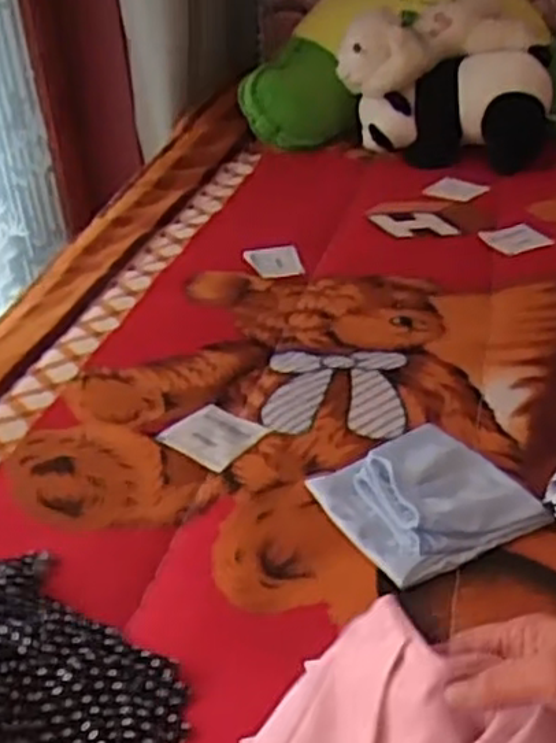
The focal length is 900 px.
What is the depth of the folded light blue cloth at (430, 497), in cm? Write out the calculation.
Edge pixels: (306, 480), (553, 521)
True size ≈ 21.0 cm
Size in the image = √((553 − 306)² + (521 − 480)²) = 250 px
Depth = focal length × true size ÷ size in the image = 900 × 21.0 ÷ 250 = 75.6 cm
